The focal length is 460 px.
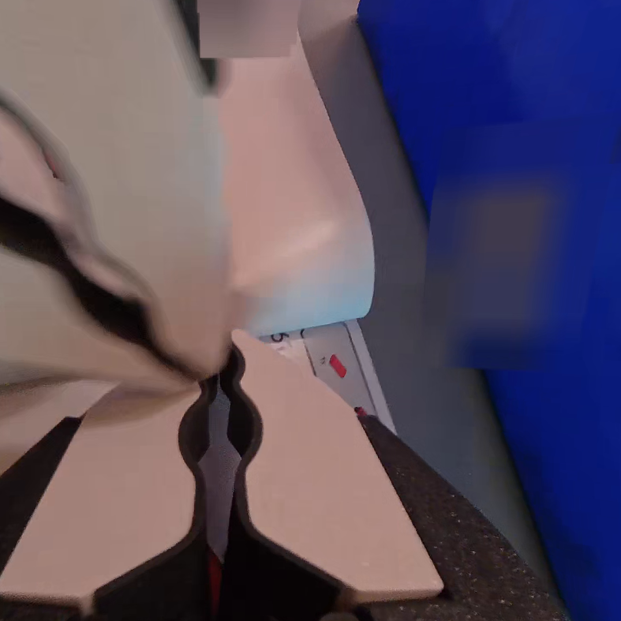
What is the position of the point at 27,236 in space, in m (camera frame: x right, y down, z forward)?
(-0.042, -0.011, 0.064)

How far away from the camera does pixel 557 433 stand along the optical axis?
0.480ft

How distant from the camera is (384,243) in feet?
0.61

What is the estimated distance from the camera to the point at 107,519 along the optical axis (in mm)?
65

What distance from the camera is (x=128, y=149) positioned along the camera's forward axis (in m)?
0.06

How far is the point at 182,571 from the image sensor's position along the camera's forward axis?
6.3cm

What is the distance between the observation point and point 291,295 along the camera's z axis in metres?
0.15

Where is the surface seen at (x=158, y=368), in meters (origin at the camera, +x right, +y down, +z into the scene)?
(-0.030, 0.011, 0.084)

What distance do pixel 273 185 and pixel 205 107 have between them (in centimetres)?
10.4

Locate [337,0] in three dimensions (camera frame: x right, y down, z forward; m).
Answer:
(0.007, -0.133, 0.231)

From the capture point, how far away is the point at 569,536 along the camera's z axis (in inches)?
5.71

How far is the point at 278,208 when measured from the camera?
0.524ft

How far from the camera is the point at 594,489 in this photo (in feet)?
0.45
